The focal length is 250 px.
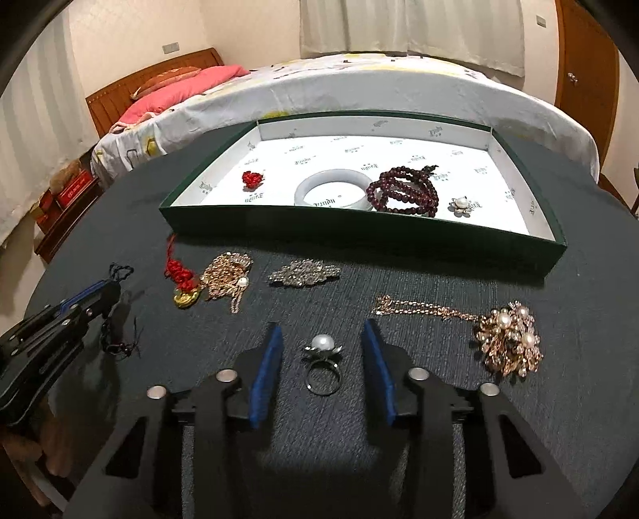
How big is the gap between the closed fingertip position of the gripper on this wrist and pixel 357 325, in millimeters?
18

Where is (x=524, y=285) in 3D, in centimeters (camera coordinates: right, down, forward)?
(13.7, 1.2, 12.5)

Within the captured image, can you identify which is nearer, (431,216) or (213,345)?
(213,345)

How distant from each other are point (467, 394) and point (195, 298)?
16.7 cm

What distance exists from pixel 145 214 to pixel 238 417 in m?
0.31

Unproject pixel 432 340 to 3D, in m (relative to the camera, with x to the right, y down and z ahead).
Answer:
(0.058, 0.039, 0.118)

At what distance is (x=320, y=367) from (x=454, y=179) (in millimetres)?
205

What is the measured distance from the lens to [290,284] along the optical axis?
6.08 inches

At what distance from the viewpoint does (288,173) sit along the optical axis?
241mm

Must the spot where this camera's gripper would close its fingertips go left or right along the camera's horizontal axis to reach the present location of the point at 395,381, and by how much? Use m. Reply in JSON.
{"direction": "right", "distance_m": 0.023}

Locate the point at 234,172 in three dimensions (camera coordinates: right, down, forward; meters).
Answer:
(-0.108, -0.116, 0.268)

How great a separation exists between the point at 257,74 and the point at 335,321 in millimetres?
1431

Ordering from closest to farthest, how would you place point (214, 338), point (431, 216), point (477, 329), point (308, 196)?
1. point (477, 329)
2. point (214, 338)
3. point (431, 216)
4. point (308, 196)

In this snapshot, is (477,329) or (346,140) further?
(346,140)

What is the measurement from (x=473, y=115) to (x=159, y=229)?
57.9cm

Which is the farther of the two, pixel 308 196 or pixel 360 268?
pixel 308 196

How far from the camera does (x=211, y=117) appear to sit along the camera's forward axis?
0.55m

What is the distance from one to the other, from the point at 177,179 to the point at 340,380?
0.35 metres

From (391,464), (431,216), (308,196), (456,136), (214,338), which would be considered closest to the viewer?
(391,464)

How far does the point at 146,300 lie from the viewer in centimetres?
16.3

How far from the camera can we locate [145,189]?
314 millimetres

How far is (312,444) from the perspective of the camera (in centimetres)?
9.3

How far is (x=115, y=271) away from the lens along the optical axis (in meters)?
0.19

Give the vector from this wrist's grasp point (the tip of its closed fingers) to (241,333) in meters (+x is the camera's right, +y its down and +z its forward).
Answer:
(-0.050, 0.002, 0.007)

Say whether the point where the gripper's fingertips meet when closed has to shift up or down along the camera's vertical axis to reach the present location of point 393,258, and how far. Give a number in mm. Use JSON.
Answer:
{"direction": "up", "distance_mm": 43}

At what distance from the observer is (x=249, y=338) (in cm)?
13.4

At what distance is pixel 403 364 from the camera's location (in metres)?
0.08
